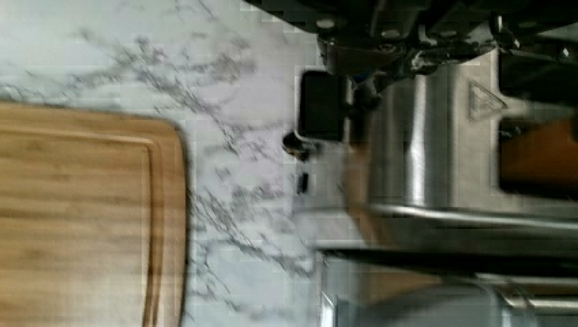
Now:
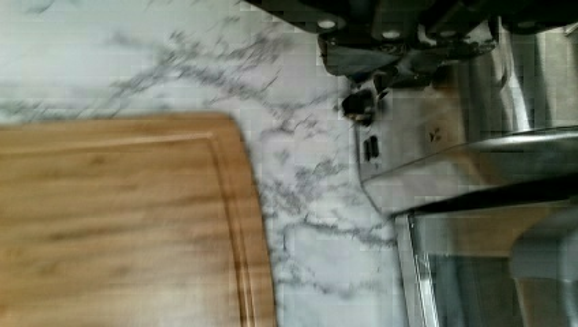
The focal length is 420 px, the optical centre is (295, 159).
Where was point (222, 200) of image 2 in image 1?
[150, 206]
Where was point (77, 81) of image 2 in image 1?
[34, 64]
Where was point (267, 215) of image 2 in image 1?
[195, 227]
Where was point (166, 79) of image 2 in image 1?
[122, 80]
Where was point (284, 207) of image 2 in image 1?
[214, 222]
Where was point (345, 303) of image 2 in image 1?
[254, 323]
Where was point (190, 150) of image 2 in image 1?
[128, 152]
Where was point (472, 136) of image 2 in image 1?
[370, 197]
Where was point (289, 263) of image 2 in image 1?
[207, 277]
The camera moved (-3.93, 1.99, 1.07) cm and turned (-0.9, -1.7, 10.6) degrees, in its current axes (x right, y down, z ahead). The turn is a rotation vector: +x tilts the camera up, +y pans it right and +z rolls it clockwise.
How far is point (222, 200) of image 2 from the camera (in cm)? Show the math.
Same point in image 1: (150, 206)
Lens distortion: small
With the camera's turn undone = (150, 206) rotated by (0.9, 1.7, -10.6) degrees = (174, 223)
Shift in x = 174 - 222 = -48 px
Pixels from centre = 174 - 295 = -121 px
Depth = (focal length * move right - pixels from centre * move ahead) / shift = (420 * (-3.93) - (-121) * 1.07) / (-48) = (-1650.6 - (-129.47)) / (-48) = -1521.13 / (-48) = 31.7 cm
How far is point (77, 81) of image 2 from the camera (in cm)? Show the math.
Same point in image 1: (34, 64)
Lens distortion: small
With the camera's turn undone = (34, 64) rotated by (0.9, 1.7, -10.6) degrees = (37, 107)
Shift in x = 37 - 77 = -40 px
Pixels from centre = 37 - 295 = -258 px
Depth = (focal length * move right - pixels from centre * move ahead) / shift = (420 * (-3.93) - (-258) * 1.07) / (-40) = (-1650.6 - (-276.06)) / (-40) = -1374.54 / (-40) = 34.4 cm
